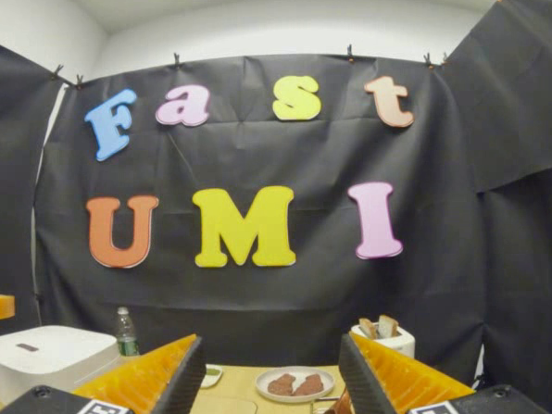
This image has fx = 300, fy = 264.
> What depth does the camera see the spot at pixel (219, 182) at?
Approx. 1083 millimeters
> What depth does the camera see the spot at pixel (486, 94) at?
Approx. 868 millimeters
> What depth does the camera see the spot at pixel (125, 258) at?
Approx. 999 millimeters
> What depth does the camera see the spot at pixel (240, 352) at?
Approx. 926 millimeters
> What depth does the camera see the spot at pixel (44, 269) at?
Approx. 861 millimeters
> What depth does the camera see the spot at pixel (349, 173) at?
Approx. 1080 millimeters
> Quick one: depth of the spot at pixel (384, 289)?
Approx. 961 millimeters
